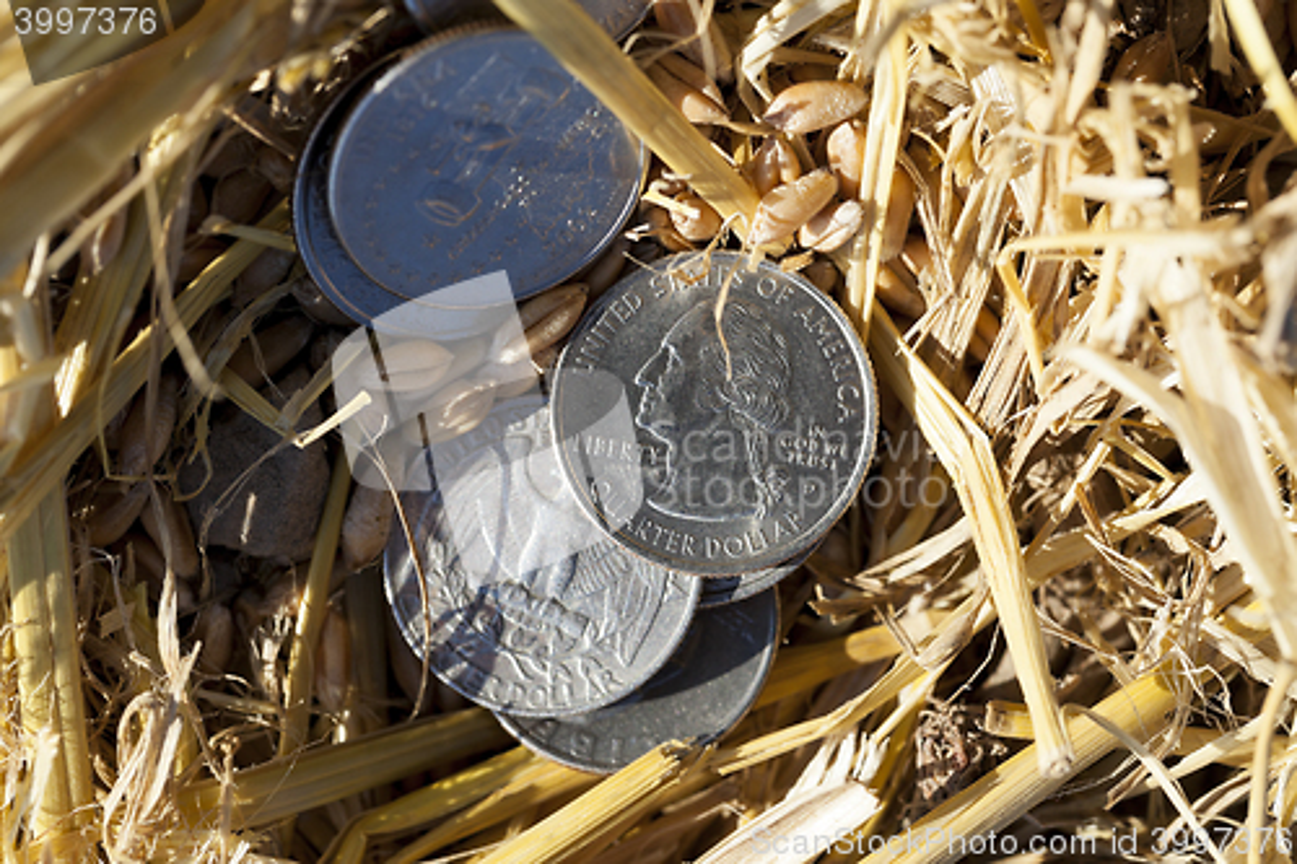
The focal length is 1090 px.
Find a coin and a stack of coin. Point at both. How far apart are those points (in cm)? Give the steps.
Coin: pixel (717, 413), depth ≈ 8.0 cm
Stack of coin: pixel (642, 512), depth ≈ 8.0 cm
Offset in the image plane ≈ 0.9 cm
Depth offset = 8.0 - 8.0 = 0.0 cm
Total distance = √(offset in the image plane² + depth offset²) = √(0.9² + 0.0²) = 0.9 cm
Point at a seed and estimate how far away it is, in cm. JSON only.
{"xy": [333, 660], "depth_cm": 8.8}
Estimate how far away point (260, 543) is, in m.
0.084
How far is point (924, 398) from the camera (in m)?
0.080
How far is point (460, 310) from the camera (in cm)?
7.8
